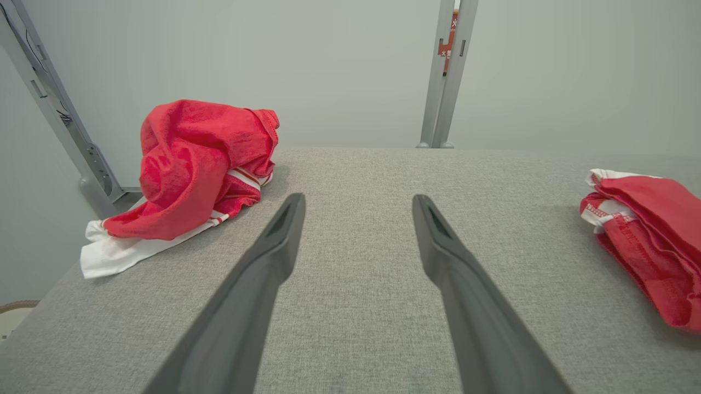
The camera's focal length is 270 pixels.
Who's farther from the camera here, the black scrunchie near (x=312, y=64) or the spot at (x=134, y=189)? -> not in frame
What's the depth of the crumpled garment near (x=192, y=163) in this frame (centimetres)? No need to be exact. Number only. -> 24
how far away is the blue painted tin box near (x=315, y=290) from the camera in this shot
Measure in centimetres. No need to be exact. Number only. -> no blue painted tin box in view
